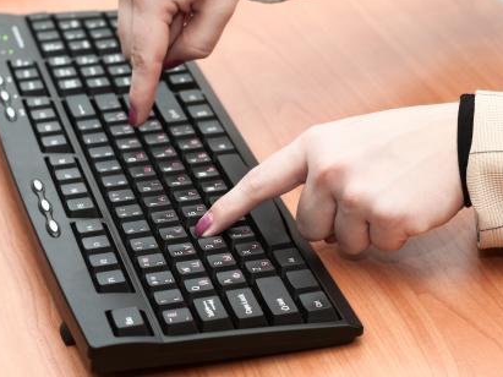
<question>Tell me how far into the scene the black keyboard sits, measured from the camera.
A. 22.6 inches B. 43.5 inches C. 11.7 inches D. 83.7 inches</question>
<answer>B. 43.5 inches</answer>
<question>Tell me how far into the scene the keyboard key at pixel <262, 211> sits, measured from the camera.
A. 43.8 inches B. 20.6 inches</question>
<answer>A. 43.8 inches</answer>
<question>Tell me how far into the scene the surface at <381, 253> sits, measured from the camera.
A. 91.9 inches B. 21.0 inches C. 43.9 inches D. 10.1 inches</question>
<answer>C. 43.9 inches</answer>
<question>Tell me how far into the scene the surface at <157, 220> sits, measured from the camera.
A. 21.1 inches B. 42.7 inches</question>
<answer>B. 42.7 inches</answer>
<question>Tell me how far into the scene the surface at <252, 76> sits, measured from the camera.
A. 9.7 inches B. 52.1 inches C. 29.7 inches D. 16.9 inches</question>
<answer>B. 52.1 inches</answer>
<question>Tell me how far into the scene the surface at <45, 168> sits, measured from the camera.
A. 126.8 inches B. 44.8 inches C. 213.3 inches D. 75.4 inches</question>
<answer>B. 44.8 inches</answer>
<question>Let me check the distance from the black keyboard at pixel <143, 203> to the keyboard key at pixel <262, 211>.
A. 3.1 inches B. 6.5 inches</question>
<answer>A. 3.1 inches</answer>
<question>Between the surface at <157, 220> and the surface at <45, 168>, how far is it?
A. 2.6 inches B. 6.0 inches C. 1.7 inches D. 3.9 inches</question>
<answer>D. 3.9 inches</answer>
